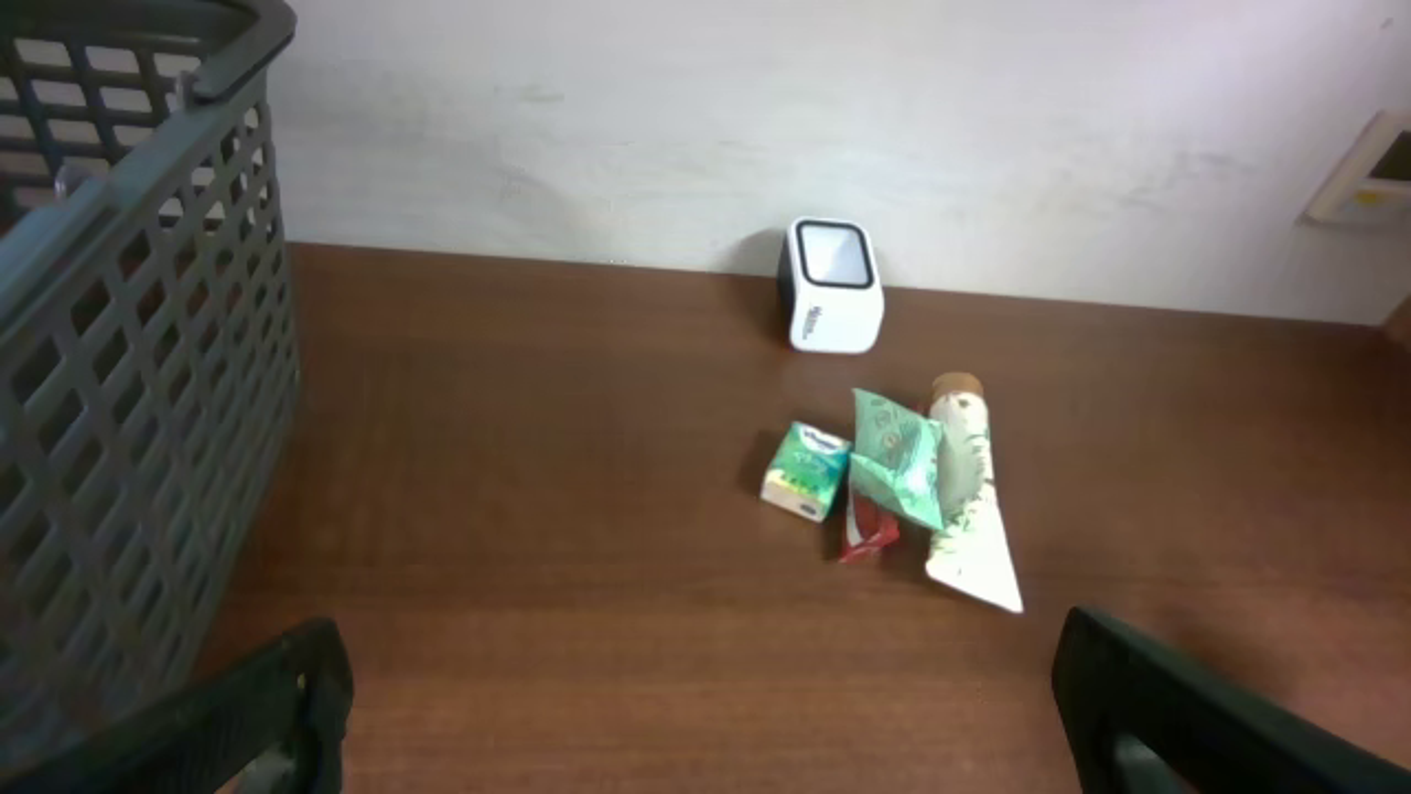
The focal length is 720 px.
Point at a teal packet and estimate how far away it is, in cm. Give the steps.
Position in the image: (894, 477)
Endpoints: (852, 460), (935, 460)
Size in the image = 935 - 852 = 83 px
True size ~ 6.0 cm
Distance from the camera = focal length * true size / size in the image = 720 * 6.0 / 83 = 52.0 cm
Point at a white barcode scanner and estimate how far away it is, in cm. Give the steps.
Position in the image: (830, 285)
Endpoints: (831, 221), (831, 351)
Size in the image = 351 - 221 = 130 px
True size ~ 13.4 cm
Distance from the camera = focal length * true size / size in the image = 720 * 13.4 / 130 = 74.2 cm
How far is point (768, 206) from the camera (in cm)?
75.7
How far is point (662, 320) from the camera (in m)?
0.718
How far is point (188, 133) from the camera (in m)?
0.293
